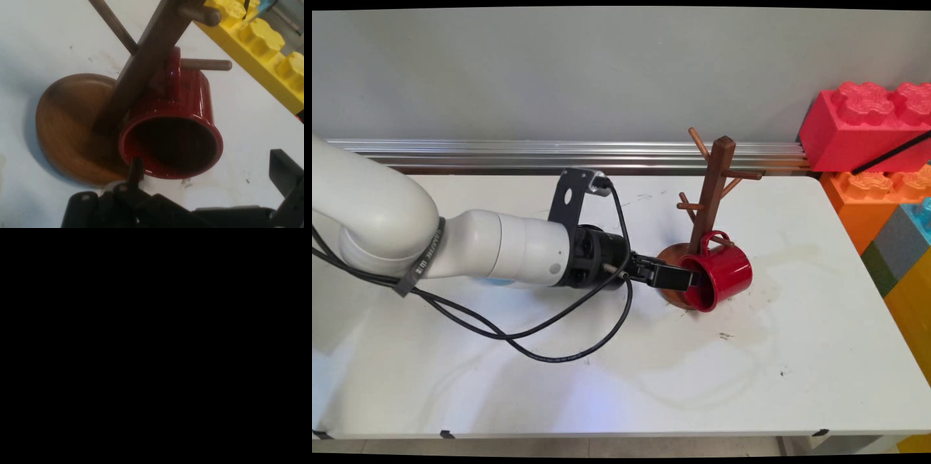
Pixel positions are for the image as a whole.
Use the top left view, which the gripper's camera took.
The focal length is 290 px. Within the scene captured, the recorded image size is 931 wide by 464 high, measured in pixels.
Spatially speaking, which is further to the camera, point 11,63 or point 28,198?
point 11,63

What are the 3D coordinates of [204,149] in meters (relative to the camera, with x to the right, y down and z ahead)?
(0.051, 0.036, 0.283)

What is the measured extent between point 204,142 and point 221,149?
2.4cm

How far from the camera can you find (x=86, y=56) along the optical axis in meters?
0.41

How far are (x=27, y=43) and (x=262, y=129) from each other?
1.278 ft

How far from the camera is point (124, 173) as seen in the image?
312 millimetres

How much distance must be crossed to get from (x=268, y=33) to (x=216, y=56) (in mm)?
369

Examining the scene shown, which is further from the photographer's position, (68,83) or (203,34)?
(203,34)

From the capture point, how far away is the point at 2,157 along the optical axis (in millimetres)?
280

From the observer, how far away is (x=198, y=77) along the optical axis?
288 millimetres

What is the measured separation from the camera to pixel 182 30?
0.695 feet

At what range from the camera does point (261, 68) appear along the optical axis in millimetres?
827

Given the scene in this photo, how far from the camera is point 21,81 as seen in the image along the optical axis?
33.7 centimetres

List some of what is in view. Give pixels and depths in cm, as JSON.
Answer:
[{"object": "mug", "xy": [190, 109], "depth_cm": 24.3}]

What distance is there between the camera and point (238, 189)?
39.5 centimetres

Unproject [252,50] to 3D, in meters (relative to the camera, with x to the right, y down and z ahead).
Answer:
(0.289, -0.184, 0.838)

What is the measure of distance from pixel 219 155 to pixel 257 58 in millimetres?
646

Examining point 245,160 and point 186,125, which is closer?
point 186,125
